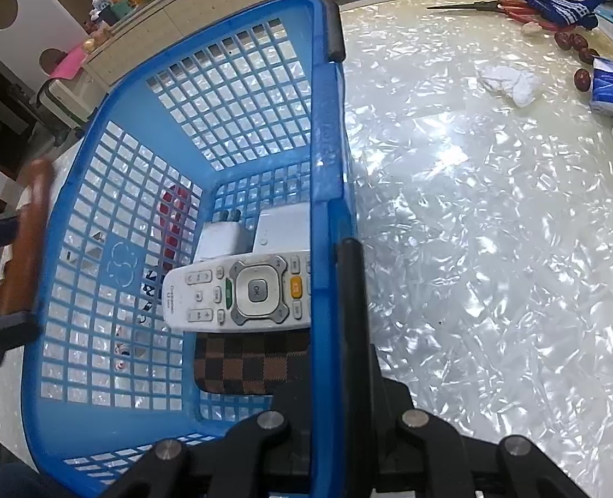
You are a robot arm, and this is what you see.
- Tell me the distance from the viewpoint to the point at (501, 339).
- 17.5 cm
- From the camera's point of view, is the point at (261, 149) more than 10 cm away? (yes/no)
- yes
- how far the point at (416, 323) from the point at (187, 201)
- 21.2 cm
